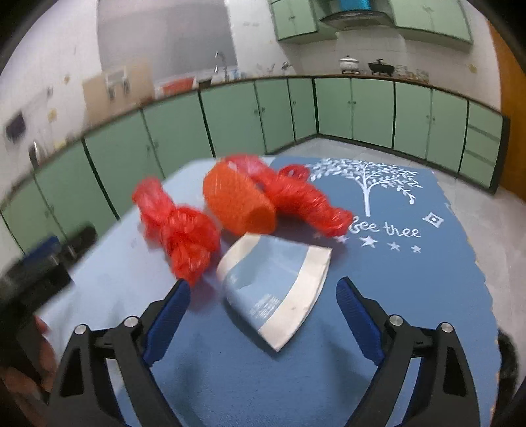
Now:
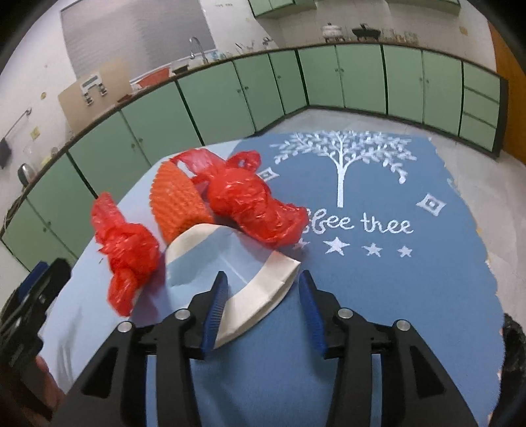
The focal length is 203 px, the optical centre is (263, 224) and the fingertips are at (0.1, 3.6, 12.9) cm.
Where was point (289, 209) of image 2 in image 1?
[339, 211]
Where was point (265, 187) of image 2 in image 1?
[322, 193]
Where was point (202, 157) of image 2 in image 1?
[254, 164]
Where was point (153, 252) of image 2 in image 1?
[213, 235]
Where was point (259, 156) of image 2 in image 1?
[308, 170]
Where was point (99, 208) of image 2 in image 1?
[148, 191]
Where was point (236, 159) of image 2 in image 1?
[287, 170]
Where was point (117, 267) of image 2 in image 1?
[182, 241]
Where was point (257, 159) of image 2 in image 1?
[306, 172]
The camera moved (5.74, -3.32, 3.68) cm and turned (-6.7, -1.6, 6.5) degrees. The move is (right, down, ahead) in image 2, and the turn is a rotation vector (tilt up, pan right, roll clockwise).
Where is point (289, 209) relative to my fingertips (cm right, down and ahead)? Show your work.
In image 1: (339, 211)
Lens distortion: too large to triangulate
Depth by eye ≈ 14.0 cm
Right of the camera = (x - centre x) * depth / focal length = (289 - 263) * 14.0 / 203 = 1.8 cm
Down from the camera = (y - centre y) * depth / focal length = (209 - 224) * 14.0 / 203 = -1.0 cm
Offset = (right, down, depth) - fingertips = (1.8, -1.0, 14.0) - (0.1, 3.6, 12.9) = (1.7, -4.6, 1.1) cm
Between the fingers? no
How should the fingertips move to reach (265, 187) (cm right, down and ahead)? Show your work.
In image 1: (322, 193)
Lens distortion: small
With the camera's turn undone = (322, 193) rotated by (6.7, 1.6, -6.5) degrees = (324, 161)
Disparity in x = 324 - 265 = 59 px
Pixels from centre = 324 - 263 = 61 px
Depth = (focal length * move right - pixels from centre * move ahead) / disparity = (203 * 5.74 - 61 * 3.68) / 59 = (1165.22 - 224.48) / 59 = 940.74 / 59 = 15.9 cm
Right of the camera = (x - centre x) * depth / focal length = (265 - 263) * 15.9 / 203 = 0.2 cm
Down from the camera = (y - centre y) * depth / focal length = (187 - 224) * 15.9 / 203 = -2.9 cm
Offset = (right, down, depth) - fingertips = (0.2, -2.9, 15.9) - (0.1, 3.6, 12.9) = (0.1, -6.5, 3.0) cm
Between the fingers? no
